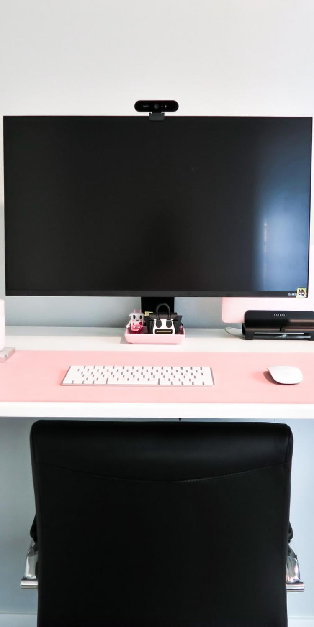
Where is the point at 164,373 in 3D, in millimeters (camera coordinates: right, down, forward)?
(16, 125, 1037)

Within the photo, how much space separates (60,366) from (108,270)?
315mm

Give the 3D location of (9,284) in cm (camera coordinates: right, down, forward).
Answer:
(-38, -8, 131)

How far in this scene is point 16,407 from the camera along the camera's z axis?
90 cm

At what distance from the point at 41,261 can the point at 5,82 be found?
22.7 inches

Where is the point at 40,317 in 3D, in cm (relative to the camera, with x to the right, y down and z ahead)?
(-36, 1, 155)

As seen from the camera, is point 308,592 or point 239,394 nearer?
point 239,394

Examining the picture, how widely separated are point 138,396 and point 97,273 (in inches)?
18.7

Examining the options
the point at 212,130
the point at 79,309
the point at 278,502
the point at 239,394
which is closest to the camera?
the point at 278,502

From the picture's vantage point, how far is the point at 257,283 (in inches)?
51.9

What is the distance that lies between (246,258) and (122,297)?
0.41m

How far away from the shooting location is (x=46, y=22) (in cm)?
143

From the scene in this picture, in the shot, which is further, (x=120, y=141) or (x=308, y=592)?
(x=308, y=592)

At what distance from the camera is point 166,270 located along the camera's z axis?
4.30ft

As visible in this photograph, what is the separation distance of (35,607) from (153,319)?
1.05m

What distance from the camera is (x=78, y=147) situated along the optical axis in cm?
128

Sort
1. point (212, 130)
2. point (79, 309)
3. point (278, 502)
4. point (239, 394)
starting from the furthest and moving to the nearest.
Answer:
point (79, 309) → point (212, 130) → point (239, 394) → point (278, 502)

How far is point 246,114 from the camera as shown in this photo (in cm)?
146

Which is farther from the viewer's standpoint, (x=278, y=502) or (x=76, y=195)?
(x=76, y=195)

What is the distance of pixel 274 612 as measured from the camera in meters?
0.75

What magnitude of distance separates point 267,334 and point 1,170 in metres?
0.92

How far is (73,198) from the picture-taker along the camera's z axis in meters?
1.29

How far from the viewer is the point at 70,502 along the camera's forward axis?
2.35 ft
